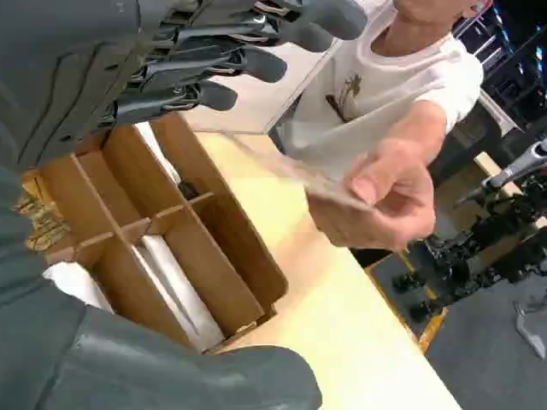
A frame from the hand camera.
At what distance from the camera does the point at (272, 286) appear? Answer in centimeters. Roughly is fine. 27 centimeters or so.
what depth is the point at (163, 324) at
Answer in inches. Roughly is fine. Around 9 inches.
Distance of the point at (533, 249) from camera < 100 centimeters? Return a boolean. False
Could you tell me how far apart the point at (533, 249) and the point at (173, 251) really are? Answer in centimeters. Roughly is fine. That's roughly 200 centimeters.
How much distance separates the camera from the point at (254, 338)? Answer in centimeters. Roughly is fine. That's 39 centimeters.
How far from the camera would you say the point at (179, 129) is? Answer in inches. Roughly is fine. The point at (179, 129) sits about 12 inches away.
